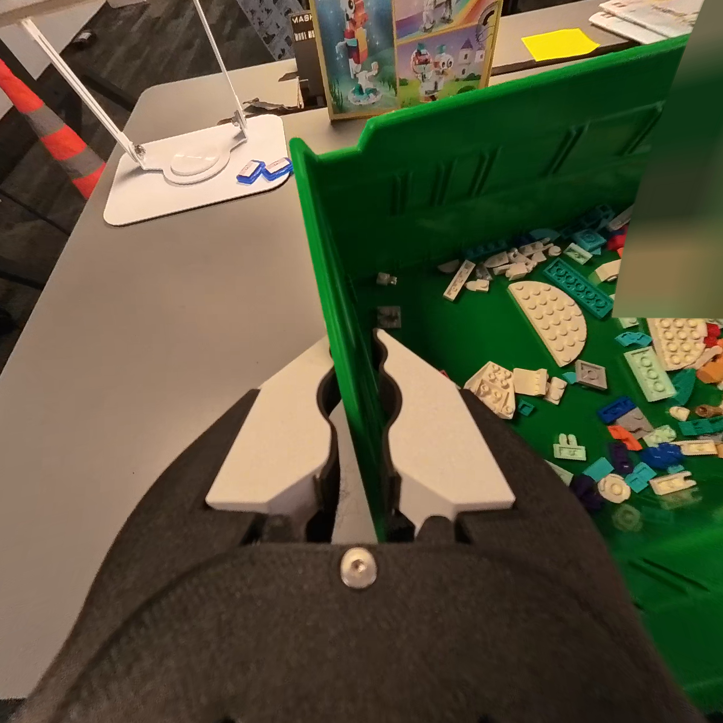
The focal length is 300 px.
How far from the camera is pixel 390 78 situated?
353 mm

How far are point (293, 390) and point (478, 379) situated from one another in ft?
0.449

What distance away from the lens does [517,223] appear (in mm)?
211

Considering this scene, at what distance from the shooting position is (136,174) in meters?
0.387

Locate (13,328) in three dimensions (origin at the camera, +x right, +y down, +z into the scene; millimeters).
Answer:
(-1542, -144, 1345)

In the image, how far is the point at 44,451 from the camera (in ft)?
0.764

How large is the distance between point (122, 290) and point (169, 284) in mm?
50

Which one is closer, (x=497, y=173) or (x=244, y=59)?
(x=497, y=173)

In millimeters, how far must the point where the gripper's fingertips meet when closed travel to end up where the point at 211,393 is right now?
152

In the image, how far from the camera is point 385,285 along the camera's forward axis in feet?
0.721

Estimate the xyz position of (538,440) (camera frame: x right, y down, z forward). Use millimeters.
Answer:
(107, 48, 184)

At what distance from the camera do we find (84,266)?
0.324 metres

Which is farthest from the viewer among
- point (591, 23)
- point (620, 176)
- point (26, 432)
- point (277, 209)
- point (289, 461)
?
point (591, 23)

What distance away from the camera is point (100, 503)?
0.210 m

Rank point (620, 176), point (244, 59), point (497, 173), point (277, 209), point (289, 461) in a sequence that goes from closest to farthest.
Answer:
point (289, 461) → point (497, 173) → point (620, 176) → point (277, 209) → point (244, 59)

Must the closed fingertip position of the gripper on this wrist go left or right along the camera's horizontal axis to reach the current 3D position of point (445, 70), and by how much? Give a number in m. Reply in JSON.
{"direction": "right", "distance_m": 0.095}

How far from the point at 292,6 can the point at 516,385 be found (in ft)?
7.953

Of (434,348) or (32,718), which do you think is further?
(434,348)

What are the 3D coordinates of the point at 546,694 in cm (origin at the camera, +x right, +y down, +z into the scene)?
(2.3, 4.2, 3.8)

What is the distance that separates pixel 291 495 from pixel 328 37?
0.462m

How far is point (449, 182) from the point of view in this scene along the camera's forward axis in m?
0.163

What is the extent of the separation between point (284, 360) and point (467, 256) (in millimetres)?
160

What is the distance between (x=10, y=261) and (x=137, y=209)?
1185 millimetres

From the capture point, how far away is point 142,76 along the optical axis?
7.830ft

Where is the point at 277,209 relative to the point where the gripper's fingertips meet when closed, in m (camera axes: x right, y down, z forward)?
(-0.091, -0.150, 0.177)

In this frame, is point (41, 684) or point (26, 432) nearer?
point (41, 684)

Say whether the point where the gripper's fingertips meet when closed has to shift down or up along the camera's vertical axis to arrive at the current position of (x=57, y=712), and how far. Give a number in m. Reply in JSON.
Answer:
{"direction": "down", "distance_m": 0.060}
